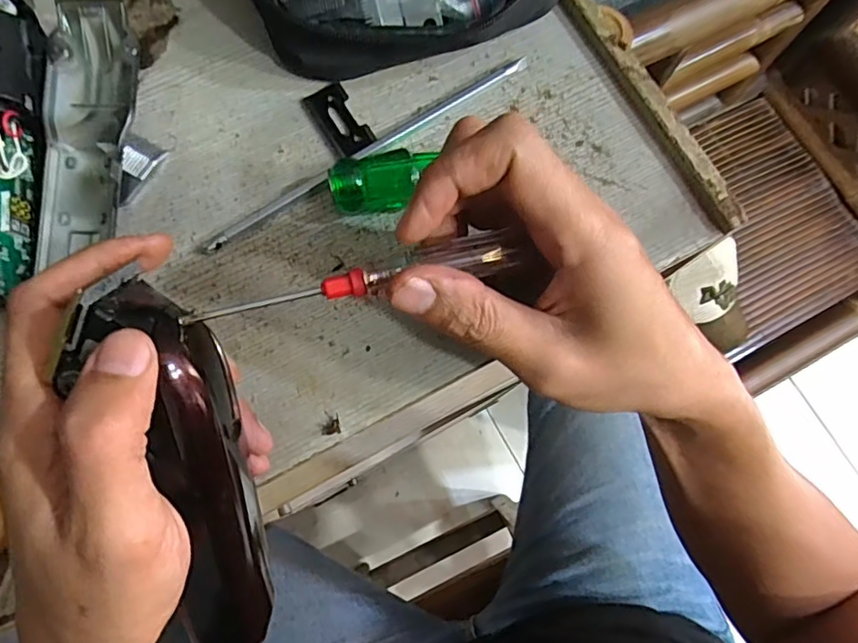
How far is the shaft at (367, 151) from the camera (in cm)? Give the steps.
Endpoints: (202, 249), (524, 59)
True size ~ 19.0 cm
Size in the image = sqrt((524 - 202)**2 + (249 - 59)**2) = 374 px
Focal length ~ 560 px
Distance from the camera = focal length * true size / size in the image = 560 * 19.0 / 374 = 28.4 cm
